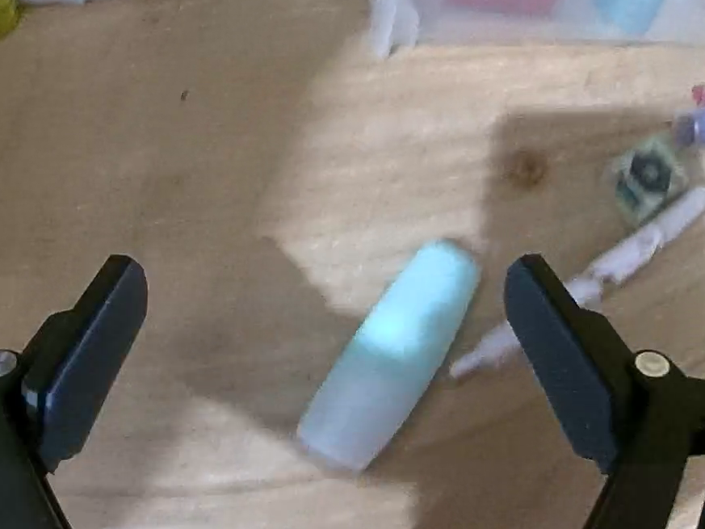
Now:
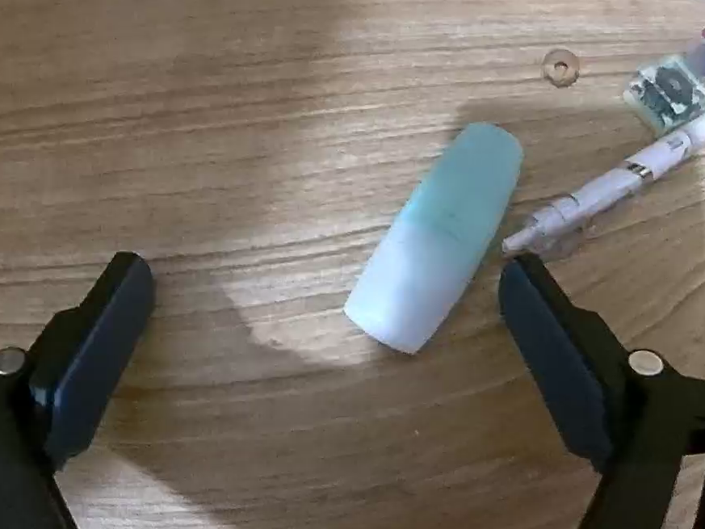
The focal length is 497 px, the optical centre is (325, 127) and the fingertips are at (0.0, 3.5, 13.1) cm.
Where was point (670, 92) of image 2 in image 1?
[646, 181]
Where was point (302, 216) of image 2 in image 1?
[265, 338]
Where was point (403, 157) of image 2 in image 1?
[361, 279]
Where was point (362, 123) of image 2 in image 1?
[322, 242]
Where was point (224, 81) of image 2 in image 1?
[192, 197]
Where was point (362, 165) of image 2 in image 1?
[322, 287]
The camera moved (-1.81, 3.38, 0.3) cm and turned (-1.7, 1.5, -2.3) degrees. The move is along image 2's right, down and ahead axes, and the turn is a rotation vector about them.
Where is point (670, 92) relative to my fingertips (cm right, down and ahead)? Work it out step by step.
In image 1: (646, 181)
Lens distortion: too large to triangulate
Depth ≈ 15.8 cm
Right of the camera ≈ 13.4 cm
Down from the camera ≈ -1.3 cm
Offset = (right, down, depth) − fingertips = (13.4, -1.3, 15.8) − (0.0, 3.5, 13.1) = (13.4, -4.8, 2.7) cm
Between the fingers? no
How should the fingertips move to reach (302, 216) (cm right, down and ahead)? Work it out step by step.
In image 1: (265, 338)
Lens distortion: too large to triangulate
Depth ≈ 13.6 cm
Right of the camera = (x − centre x) × depth / focal length = (302 − 325) × 13.6 / 497 = -0.6 cm
Down from the camera = (y − centre y) × depth / focal length = (216 − 127) × 13.6 / 497 = 2.4 cm
Offset = (right, down, depth) − fingertips = (-0.6, 2.4, 13.6) − (0.0, 3.5, 13.1) = (-0.6, -1.1, 0.5) cm
Between the fingers? maybe
